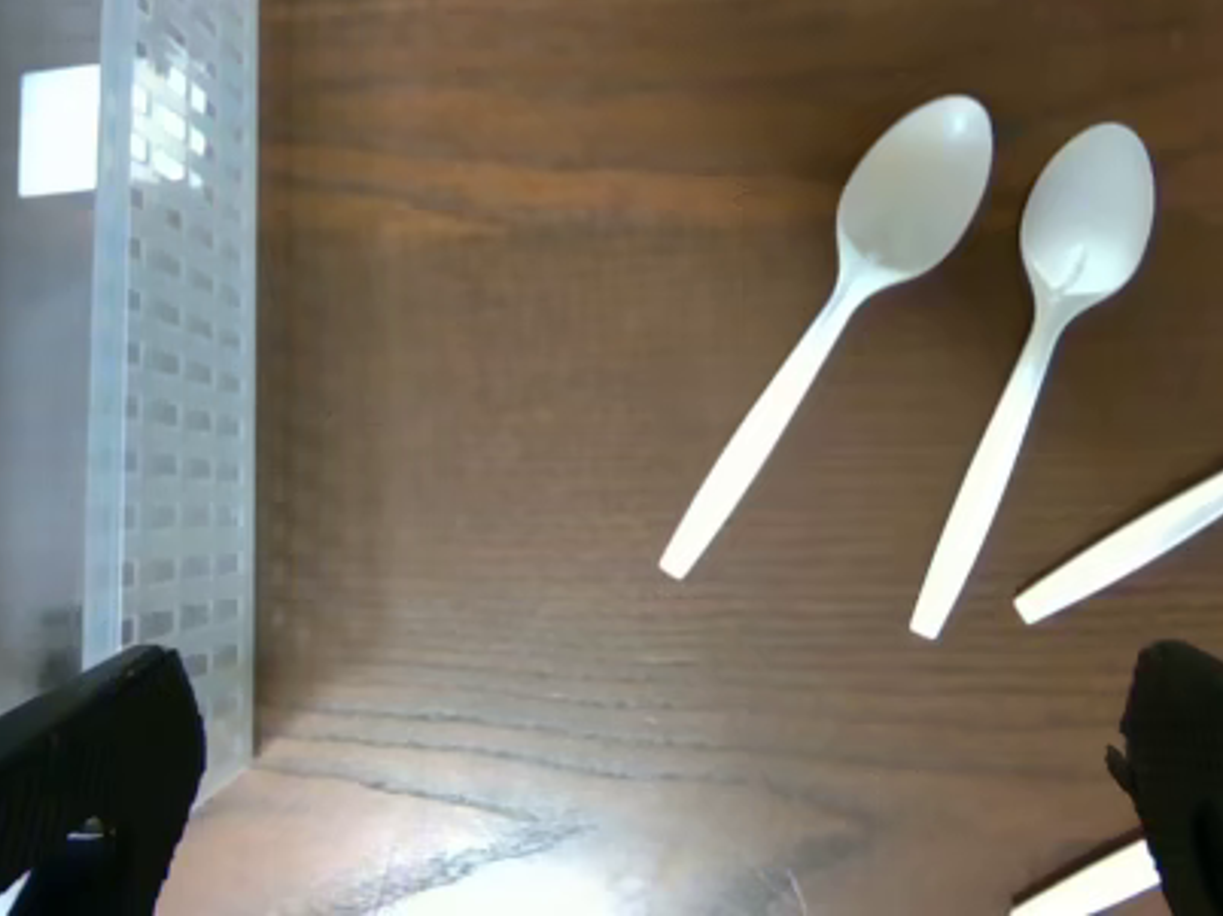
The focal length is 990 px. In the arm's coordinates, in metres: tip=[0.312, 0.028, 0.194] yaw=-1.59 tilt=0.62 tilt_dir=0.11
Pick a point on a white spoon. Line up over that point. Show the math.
White spoon: at (917, 184)
Where the gripper would land: (704, 606)
Gap right in the image ≈ 0.065 m
Gap up in the image ≈ 0.125 m
Image right, in the arm's axes = (cos(yaw), sin(yaw)) = (cos(-1.59), sin(-1.59)) = (-0.019, -1.000)
Image up, in the arm's axes = (-sin(yaw), cos(yaw)) = (1.000, -0.019)
Move = gap right × image right + gap up × image up = 0.065 × (-0.019, -1.000) + 0.125 × (1.000, -0.019) = (0.124, -0.067) m
Goal = tip + move = (0.312, 0.028) + (0.124, -0.067) = (0.436, -0.039) m
Length of the move = √(0.124² + (-0.067)²) = 0.141 m
Already lined up (within 0.02 m)? 0.141 ≥ 0.02, so no
